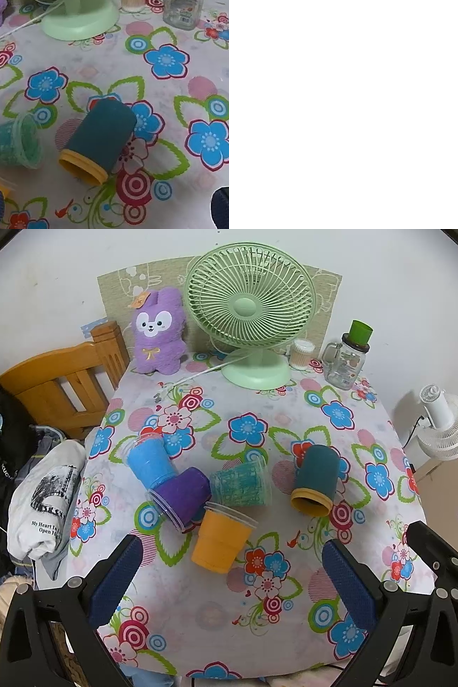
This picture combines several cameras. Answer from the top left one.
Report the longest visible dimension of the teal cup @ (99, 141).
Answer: At its longest, the teal cup @ (99, 141) measures roughly 4.7 inches.
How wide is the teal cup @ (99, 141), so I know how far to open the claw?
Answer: The real width of the teal cup @ (99, 141) is roughly 2.6 inches.
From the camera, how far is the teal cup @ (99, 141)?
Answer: The scene depth at the teal cup @ (99, 141) is 12.0 inches.
